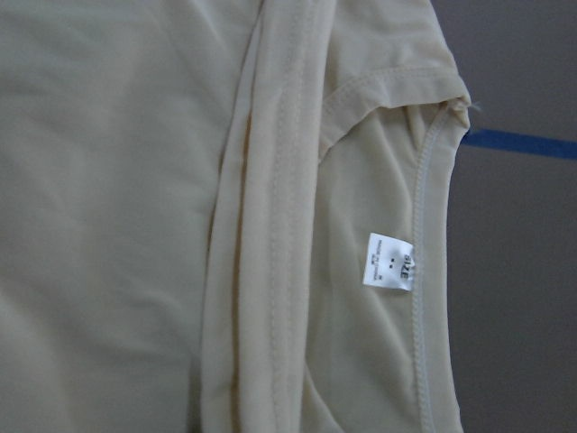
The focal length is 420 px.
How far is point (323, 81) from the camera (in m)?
0.18
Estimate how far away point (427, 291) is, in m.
0.17
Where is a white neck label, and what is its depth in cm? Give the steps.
Location: (389, 268)
Edges: (387, 287), (393, 238)
Apparent size = sqrt((393 - 387)^2 + (287 - 238)^2) = 49 px
Actual size ≈ 2.0 cm
Distance from the camera = focal length * actual size / apparent size = 420 * 2.0 / 49 = 17.1 cm
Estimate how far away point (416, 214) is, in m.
0.18
